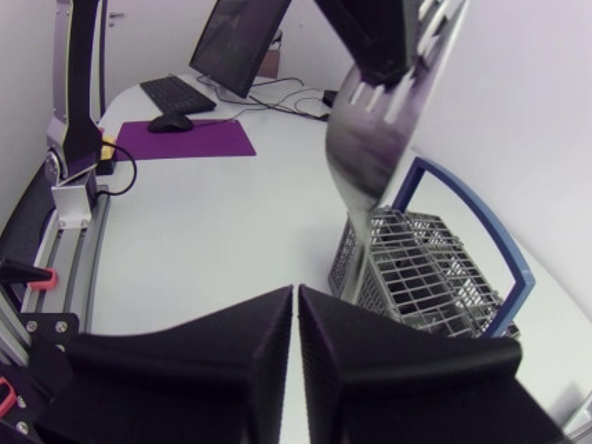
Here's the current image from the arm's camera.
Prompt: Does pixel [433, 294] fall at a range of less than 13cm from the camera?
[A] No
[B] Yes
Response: A

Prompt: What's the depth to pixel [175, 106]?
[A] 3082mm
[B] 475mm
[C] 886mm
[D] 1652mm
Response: C

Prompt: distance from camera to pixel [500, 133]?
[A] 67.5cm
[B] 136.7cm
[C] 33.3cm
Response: A

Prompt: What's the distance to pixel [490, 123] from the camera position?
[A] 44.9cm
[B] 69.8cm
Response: B

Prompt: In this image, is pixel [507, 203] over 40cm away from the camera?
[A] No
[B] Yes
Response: B

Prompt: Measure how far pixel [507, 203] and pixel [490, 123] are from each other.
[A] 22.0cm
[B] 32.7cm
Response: A

